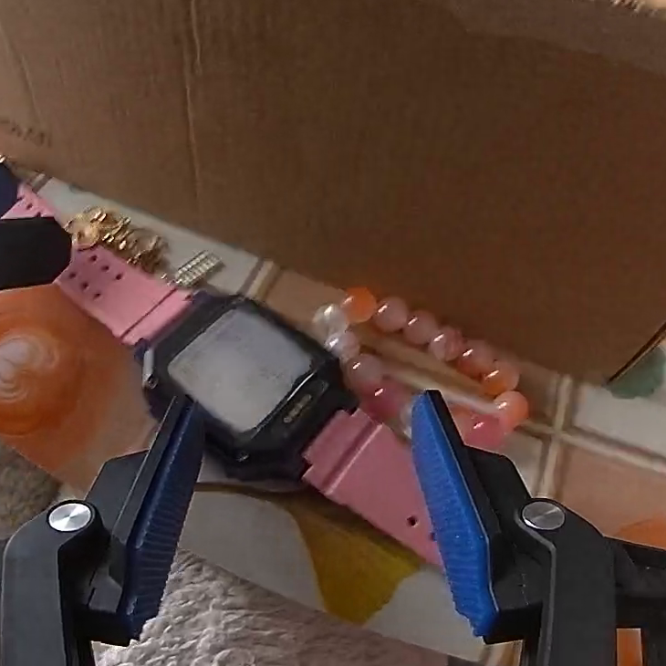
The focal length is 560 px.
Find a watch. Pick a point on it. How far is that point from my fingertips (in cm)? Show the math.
Where the fingertips would meet: pixel (315, 428), depth ≈ 12.9 cm
Watch: pixel (282, 412), depth ≈ 14.9 cm
Forward = object depth - fingertip depth = 14.9 - 12.9 = 2.0 cm
Right of the fingertips ≈ -0.9 cm
Down from the fingertips ≈ 0.1 cm
Straight-line distance = √(forward² + right² + down²) = √(2.0² + (-0.9)² + 0.1²) = 2.2 cm
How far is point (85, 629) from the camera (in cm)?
6.1
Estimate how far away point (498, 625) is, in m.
0.063
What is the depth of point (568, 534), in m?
0.070
